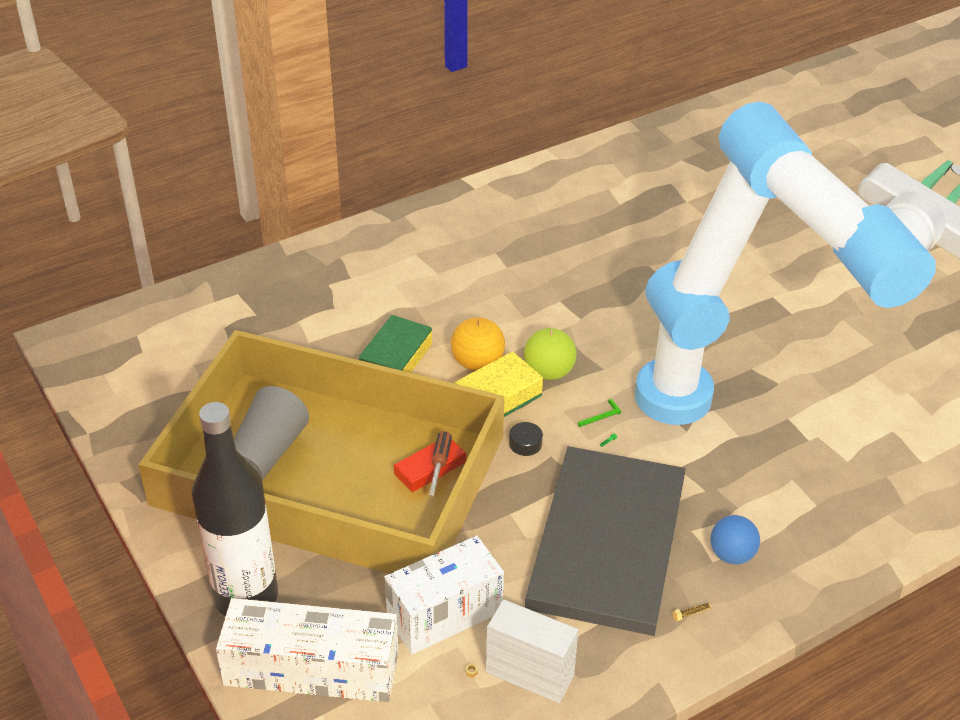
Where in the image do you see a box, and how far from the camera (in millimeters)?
[444, 593], 1512 millimeters

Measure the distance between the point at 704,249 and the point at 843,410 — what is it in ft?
1.134

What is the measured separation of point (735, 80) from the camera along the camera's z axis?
12.395 ft

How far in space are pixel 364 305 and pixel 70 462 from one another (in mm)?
1007

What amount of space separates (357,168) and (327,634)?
2.129 m

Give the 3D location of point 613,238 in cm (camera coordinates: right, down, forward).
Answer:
(20.6, -18.7, 210.7)

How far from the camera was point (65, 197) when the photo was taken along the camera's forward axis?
323.1cm

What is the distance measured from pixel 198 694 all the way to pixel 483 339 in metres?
0.903

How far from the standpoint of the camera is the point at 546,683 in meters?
1.484

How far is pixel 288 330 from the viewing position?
6.378ft

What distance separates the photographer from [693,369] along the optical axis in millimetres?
1775

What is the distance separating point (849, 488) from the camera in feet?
5.689

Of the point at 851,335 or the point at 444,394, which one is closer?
the point at 444,394

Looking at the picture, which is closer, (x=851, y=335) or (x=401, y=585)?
(x=401, y=585)

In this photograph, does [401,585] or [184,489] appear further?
[184,489]

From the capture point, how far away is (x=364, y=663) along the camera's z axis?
57.15 inches

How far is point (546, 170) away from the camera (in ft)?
7.343

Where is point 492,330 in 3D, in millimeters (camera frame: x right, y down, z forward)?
(17, -40, 1852)
